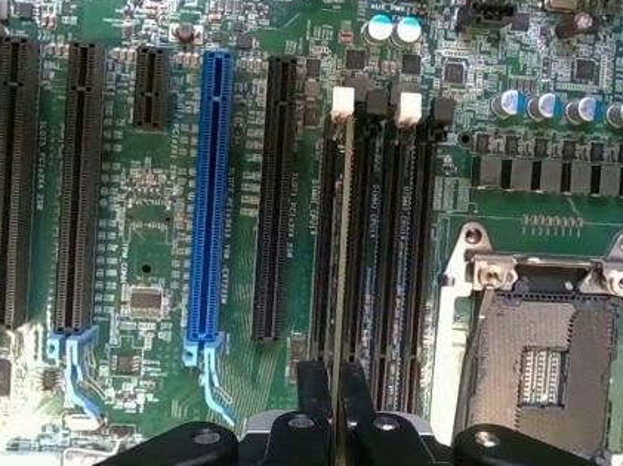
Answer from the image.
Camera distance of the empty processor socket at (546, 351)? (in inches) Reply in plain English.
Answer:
Along the camera's viewing axis, the empty processor socket at (546, 351) is 8.0 inches out.
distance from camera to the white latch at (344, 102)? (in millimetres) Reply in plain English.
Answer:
The white latch at (344, 102) sits 172 millimetres from the camera.
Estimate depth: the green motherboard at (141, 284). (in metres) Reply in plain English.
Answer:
The green motherboard at (141, 284) has a depth from the camera of 0.187 metres.
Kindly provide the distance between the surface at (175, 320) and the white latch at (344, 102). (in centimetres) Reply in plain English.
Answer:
A string stretched from the surface at (175, 320) to the white latch at (344, 102) would measure 8.8 centimetres.
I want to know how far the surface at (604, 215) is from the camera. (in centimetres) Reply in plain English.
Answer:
Seen from the camera, the surface at (604, 215) lies at a depth of 20.3 centimetres.
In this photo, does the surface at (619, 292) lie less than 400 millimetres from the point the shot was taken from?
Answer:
yes
